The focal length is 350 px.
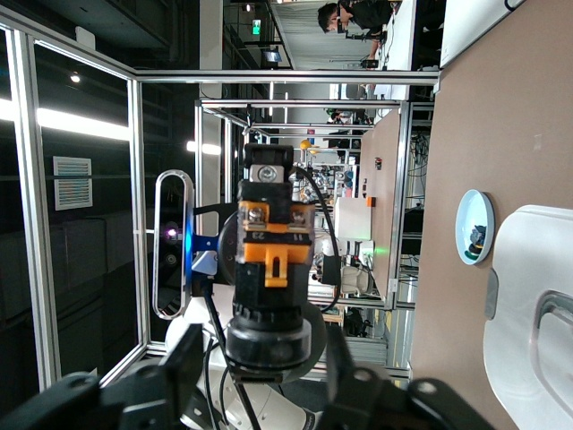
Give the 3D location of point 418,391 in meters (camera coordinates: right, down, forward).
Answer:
(0.039, 0.053, 0.104)

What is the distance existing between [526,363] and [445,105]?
3.207 feet

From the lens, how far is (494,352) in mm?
397

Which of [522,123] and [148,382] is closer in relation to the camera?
[148,382]

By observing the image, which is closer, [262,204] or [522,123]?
[262,204]

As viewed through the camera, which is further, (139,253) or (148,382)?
(139,253)

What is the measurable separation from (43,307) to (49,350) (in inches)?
5.17

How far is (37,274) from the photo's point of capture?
3.085ft

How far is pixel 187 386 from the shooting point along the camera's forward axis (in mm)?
135

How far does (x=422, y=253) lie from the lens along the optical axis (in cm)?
129.8

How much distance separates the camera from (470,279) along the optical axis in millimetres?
863

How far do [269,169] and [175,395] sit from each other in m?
0.102

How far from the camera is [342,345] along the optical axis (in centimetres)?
13.4

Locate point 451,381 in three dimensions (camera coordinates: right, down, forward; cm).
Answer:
(44.3, 44.8, 93.3)

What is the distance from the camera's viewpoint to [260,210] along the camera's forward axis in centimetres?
13.1

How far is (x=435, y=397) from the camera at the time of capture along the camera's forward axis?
3.95 inches

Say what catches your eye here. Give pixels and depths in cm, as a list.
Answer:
- knob [269, 332]: 13.3 cm

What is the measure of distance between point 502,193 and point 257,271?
759 mm
